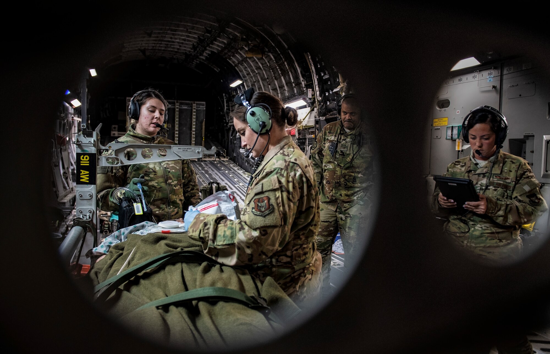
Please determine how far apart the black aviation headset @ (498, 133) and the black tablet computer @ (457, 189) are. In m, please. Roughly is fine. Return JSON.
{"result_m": 0.4}

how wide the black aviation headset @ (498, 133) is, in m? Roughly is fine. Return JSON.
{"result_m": 0.2}

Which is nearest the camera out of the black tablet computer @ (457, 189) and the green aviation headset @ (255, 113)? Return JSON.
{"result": "green aviation headset"}

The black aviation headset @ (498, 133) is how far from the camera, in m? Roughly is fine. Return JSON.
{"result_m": 2.0}

